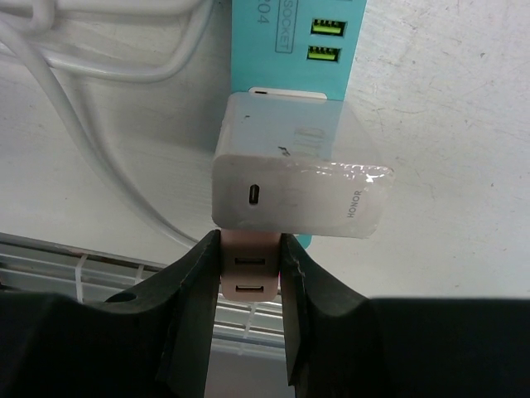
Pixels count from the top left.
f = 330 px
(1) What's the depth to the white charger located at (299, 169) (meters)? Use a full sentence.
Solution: The estimated depth of the white charger located at (299, 169) from the camera is 0.096 m.
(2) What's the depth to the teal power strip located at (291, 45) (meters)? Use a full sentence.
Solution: The estimated depth of the teal power strip located at (291, 45) from the camera is 0.126 m.
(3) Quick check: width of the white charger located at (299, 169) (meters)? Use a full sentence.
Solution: To grasp the white charger located at (299, 169), the gripper must open about 0.053 m.
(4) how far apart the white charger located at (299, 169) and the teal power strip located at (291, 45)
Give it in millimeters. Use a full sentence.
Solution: In the real scene, the white charger located at (299, 169) and the teal power strip located at (291, 45) are separated by 60 mm, point to point.
